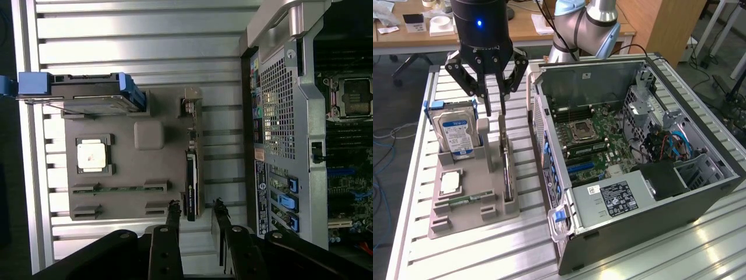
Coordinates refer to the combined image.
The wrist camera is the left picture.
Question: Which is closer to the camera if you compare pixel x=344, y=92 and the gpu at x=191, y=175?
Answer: The gpu at x=191, y=175 is in front.

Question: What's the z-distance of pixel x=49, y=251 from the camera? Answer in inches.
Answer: Pixel x=49, y=251 sits about 14.7 in away.

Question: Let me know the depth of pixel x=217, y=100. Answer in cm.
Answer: I'd say 37.3 cm.

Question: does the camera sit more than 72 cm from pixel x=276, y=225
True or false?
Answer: False.

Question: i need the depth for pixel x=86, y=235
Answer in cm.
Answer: It's 37.6 cm away.

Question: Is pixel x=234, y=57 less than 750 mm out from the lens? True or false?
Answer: True.

